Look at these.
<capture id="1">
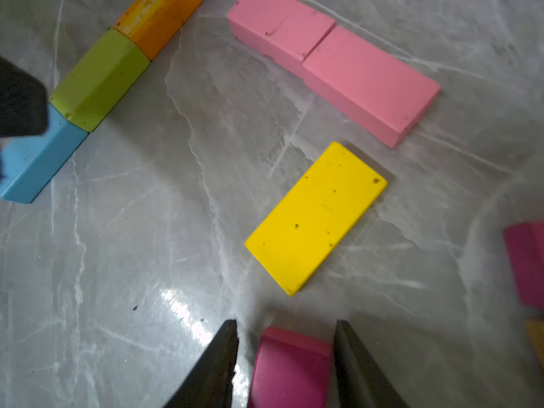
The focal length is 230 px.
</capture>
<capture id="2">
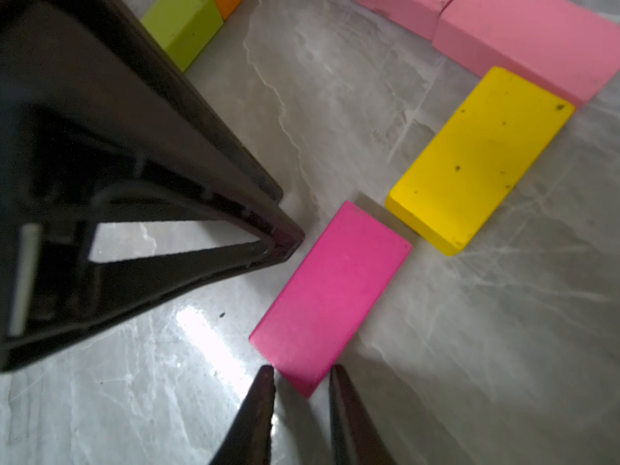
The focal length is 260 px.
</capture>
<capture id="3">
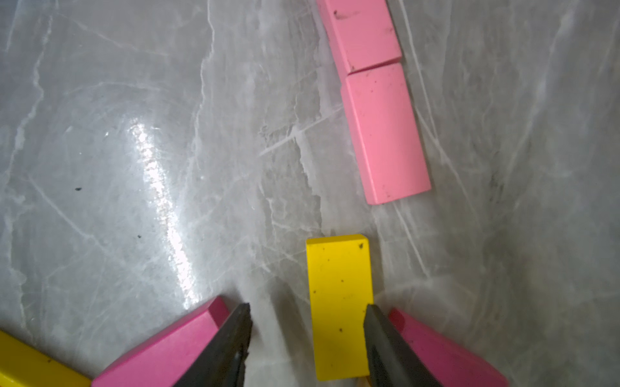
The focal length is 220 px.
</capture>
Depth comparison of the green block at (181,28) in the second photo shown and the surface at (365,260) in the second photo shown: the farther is the green block at (181,28) in the second photo shown.
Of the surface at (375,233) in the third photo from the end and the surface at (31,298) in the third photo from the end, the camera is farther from the surface at (31,298) in the third photo from the end.
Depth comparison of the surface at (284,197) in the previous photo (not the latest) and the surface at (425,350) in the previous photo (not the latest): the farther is the surface at (284,197) in the previous photo (not the latest).
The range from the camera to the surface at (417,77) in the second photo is twelve centimetres.
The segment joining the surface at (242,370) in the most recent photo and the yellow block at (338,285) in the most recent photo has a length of five centimetres.
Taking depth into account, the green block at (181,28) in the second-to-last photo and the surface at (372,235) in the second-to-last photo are fourteen centimetres apart.
